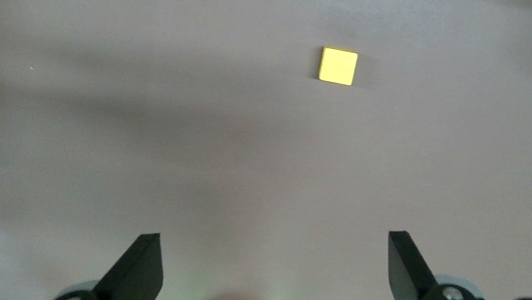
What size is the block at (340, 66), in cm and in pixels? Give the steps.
Real span ≈ 5.4 cm
Opposite edges: (320, 62), (355, 69)
Span in the image = √((355 − 320)² + (69 − 62)²) = 36 px
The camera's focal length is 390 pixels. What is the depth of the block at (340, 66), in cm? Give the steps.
Distance from the camera = focal length × real span ÷ span in the image = 390 × 5.4 ÷ 36 = 58.5 cm
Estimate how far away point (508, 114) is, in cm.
62.9
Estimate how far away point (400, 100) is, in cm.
63.2
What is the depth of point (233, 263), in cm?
70.8
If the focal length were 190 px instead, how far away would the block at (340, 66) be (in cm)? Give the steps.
Distance from the camera = focal length × real span ÷ span in the image = 190 × 5.4 ÷ 36 = 28.5 cm
